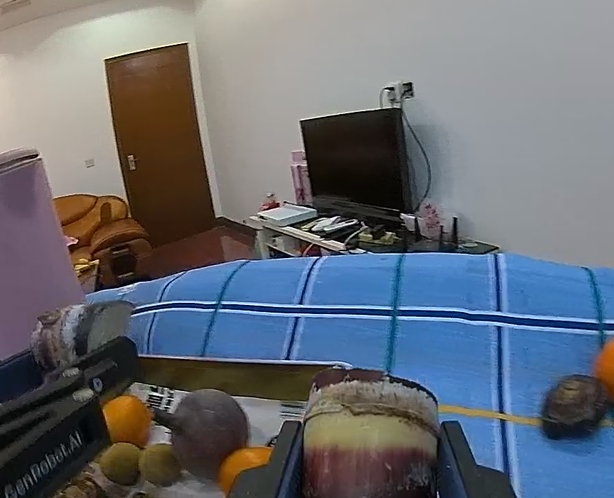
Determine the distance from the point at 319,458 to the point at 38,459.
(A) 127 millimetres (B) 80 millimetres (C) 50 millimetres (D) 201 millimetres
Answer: (B)
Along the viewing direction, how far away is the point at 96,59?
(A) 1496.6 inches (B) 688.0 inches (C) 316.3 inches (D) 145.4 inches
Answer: (D)
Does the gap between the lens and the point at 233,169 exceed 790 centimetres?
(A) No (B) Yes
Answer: (A)
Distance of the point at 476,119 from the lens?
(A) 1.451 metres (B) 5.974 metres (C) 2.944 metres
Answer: (A)
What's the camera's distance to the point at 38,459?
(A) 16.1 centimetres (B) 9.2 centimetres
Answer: (B)
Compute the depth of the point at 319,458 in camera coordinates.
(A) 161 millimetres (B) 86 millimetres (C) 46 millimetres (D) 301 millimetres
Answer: (B)
